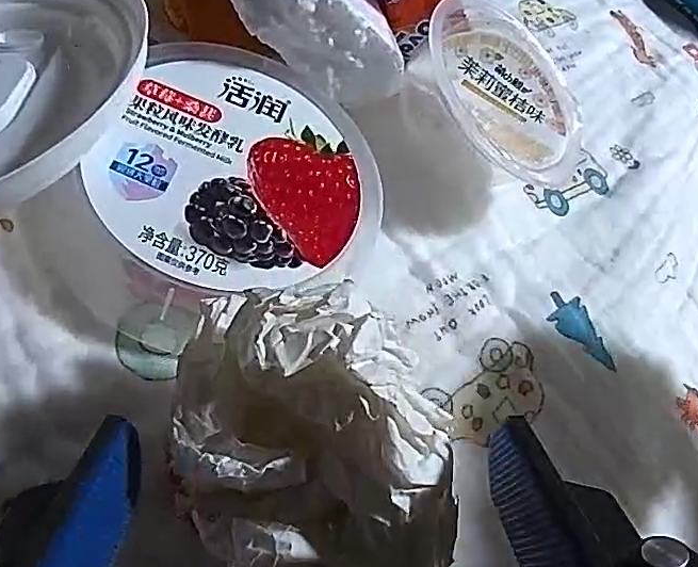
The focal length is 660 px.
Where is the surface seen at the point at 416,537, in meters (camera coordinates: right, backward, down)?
(0.012, -0.105, 0.043)

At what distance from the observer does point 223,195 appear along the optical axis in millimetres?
157

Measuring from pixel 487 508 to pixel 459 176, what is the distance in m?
0.11

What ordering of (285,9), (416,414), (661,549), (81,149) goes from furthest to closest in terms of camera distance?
(285,9) → (81,149) → (416,414) → (661,549)

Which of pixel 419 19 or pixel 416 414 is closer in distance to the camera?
pixel 416 414

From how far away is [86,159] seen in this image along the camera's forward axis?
0.480 ft

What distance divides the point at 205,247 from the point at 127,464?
0.06 m

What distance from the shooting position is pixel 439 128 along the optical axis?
0.746 feet

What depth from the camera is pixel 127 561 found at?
12.3cm

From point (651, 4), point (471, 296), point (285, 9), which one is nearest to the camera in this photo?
point (285, 9)

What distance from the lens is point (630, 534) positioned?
81 millimetres

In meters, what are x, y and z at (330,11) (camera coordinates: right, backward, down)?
(-0.004, -0.169, -0.075)

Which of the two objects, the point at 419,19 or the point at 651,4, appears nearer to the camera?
the point at 419,19

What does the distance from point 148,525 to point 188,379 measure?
40 mm

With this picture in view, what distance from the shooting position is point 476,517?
0.16 metres

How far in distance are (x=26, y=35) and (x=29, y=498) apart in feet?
0.43

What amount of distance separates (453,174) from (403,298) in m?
0.06

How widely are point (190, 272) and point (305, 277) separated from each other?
2.7 cm

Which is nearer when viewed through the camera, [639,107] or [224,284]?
[224,284]

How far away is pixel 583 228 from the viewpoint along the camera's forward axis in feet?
0.77

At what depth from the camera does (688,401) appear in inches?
8.22

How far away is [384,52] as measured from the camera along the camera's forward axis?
18.4 cm

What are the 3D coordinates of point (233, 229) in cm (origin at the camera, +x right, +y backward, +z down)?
(-2.7, -15.3, -1.3)
